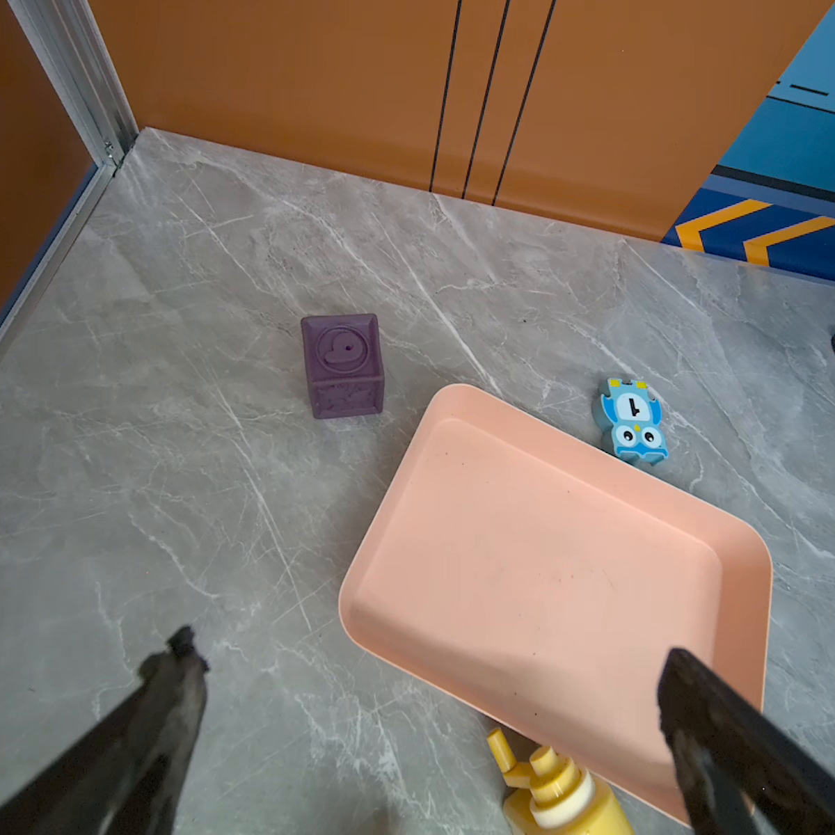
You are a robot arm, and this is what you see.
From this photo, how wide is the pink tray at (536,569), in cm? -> Approximately 18.9 centimetres
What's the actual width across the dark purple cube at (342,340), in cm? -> Approximately 5.3 centimetres
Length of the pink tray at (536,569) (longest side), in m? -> Approximately 0.271 metres
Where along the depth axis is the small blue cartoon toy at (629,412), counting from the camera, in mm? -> Approximately 392 millimetres
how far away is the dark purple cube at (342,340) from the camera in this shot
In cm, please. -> Approximately 34.0 centimetres
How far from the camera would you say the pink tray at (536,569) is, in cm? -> Approximately 34.5 centimetres
